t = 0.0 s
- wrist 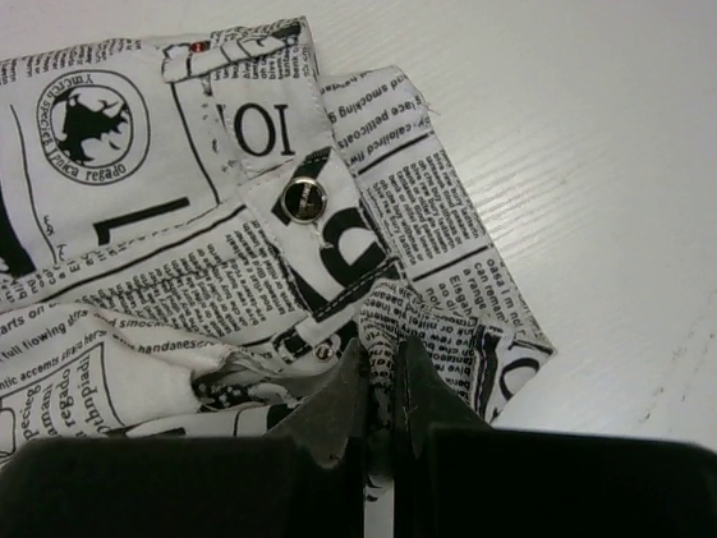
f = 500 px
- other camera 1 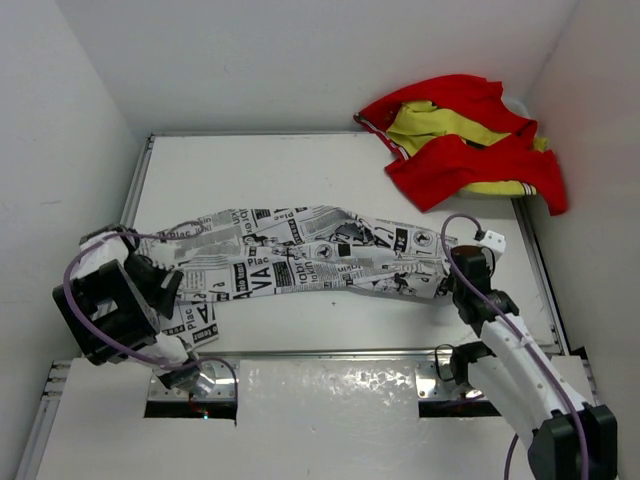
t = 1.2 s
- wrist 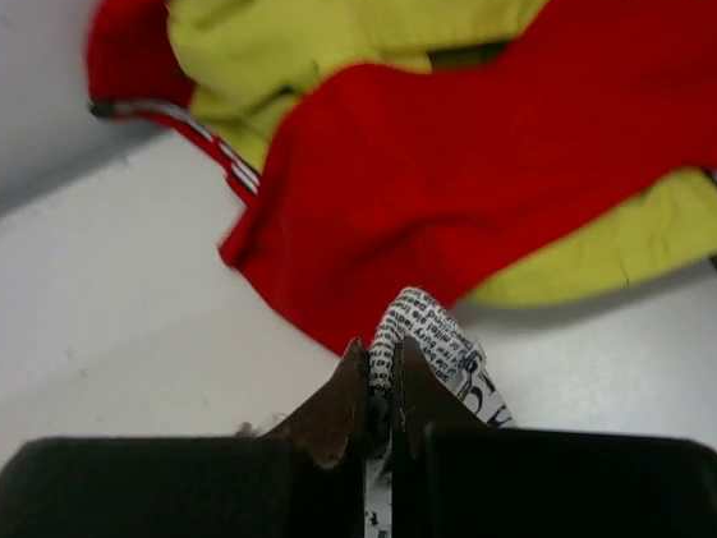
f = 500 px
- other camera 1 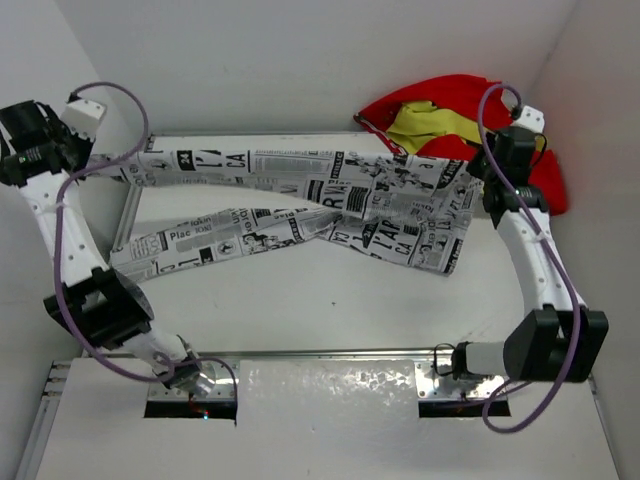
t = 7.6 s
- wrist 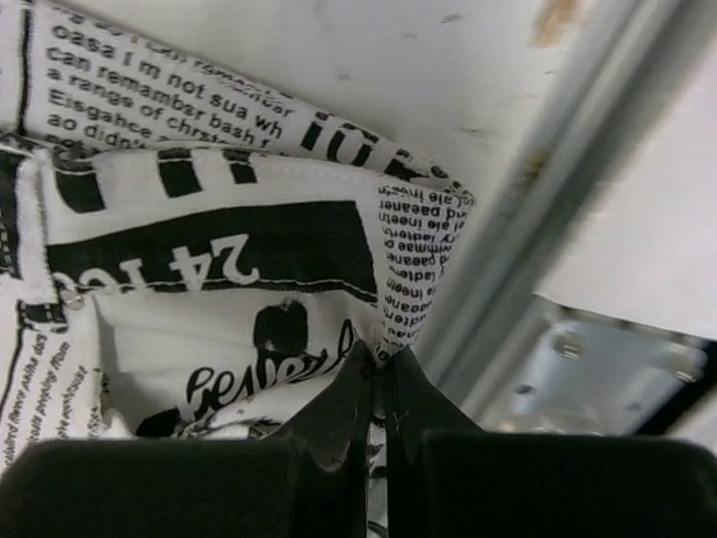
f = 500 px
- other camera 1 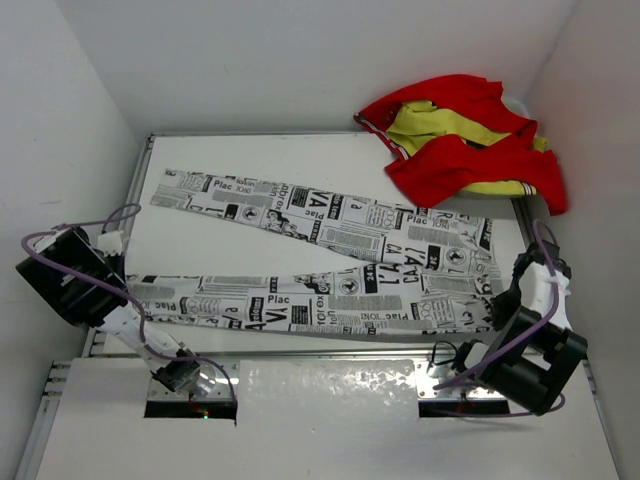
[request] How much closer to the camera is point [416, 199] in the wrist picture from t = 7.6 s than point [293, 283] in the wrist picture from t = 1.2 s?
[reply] 25.9 cm
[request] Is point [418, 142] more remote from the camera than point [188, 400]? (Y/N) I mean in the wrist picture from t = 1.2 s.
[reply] N
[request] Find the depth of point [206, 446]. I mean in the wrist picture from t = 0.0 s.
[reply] around 3.5 cm
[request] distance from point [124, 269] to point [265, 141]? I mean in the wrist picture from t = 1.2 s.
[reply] around 19.2 cm
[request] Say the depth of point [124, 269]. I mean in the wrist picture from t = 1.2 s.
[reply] around 50.3 cm
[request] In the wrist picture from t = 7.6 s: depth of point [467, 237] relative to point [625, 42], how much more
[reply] around 3.0 cm
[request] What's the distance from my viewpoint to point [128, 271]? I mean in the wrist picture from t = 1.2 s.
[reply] around 50.1 cm
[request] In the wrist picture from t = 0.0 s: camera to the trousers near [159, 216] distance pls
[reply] around 19.6 cm
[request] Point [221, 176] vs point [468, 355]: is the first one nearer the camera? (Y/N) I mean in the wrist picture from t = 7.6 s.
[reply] Y
